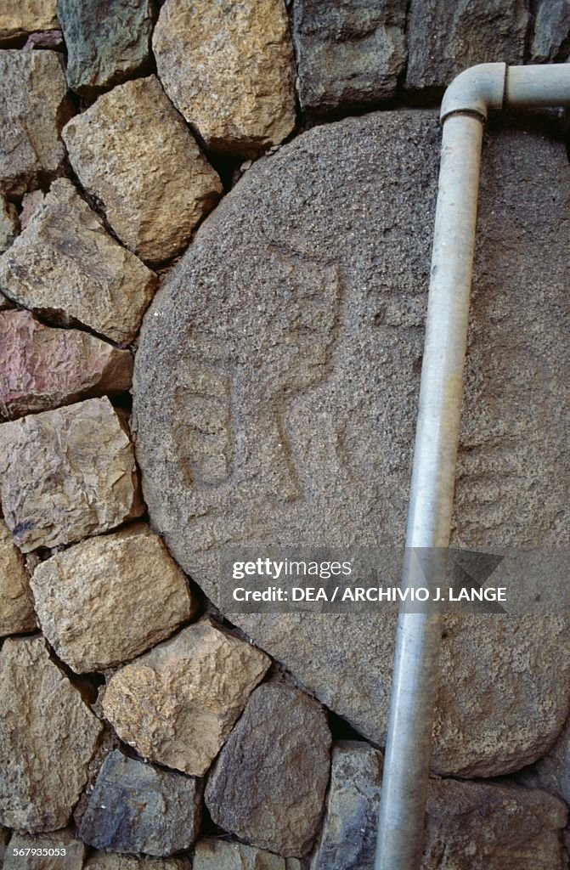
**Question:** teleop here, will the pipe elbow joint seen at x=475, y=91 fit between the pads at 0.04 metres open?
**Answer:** No.

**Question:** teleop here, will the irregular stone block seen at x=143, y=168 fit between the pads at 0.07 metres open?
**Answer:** No.

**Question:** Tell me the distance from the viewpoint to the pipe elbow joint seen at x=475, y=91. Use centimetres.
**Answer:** About 89 centimetres.

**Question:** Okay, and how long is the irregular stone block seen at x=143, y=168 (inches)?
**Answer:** About 8 inches.

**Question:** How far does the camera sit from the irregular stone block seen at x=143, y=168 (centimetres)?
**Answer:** About 100 centimetres.

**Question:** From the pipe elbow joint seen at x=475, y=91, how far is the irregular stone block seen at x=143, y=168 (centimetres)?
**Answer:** About 39 centimetres.

